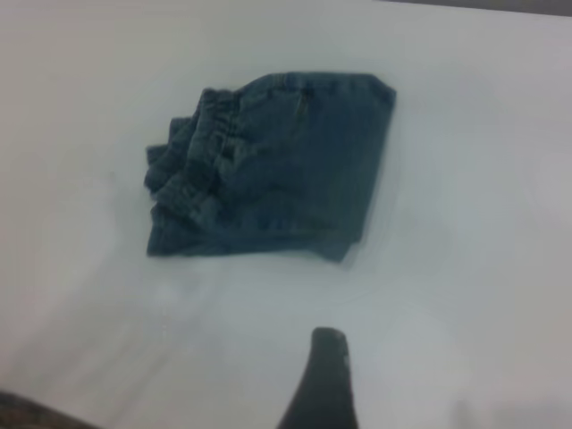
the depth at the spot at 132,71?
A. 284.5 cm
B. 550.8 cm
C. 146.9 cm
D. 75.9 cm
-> D
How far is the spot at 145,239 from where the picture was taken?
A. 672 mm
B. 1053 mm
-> A
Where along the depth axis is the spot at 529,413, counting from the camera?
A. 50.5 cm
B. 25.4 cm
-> A
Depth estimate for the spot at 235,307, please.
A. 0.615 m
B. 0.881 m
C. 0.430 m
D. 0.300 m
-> A
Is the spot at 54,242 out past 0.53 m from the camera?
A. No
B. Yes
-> B
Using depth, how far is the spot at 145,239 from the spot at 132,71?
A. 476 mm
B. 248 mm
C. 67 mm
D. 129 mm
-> B
